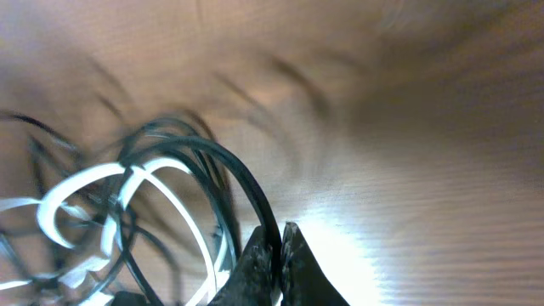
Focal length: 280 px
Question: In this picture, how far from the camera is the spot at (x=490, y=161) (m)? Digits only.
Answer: 0.170

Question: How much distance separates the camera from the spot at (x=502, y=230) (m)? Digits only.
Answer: 0.167

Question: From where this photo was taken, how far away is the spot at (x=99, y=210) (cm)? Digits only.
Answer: 25.5

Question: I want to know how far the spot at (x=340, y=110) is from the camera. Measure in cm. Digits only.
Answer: 19.6

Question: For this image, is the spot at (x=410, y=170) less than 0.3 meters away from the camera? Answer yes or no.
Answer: Yes.

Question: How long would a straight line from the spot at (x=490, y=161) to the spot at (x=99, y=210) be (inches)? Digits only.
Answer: 12.3

